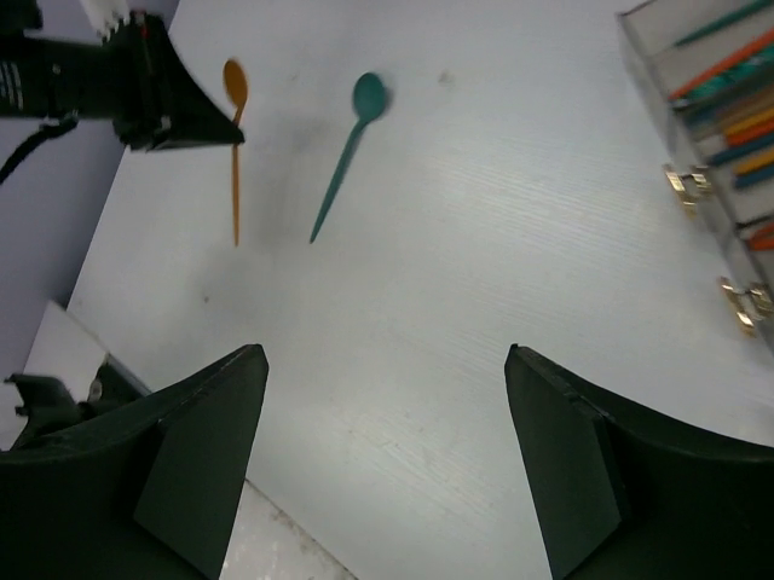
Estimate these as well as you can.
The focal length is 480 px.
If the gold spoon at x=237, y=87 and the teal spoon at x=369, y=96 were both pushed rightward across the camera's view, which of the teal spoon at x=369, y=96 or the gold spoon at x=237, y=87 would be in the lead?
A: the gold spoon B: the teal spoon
B: the teal spoon
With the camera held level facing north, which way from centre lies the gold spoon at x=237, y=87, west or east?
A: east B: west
B: west
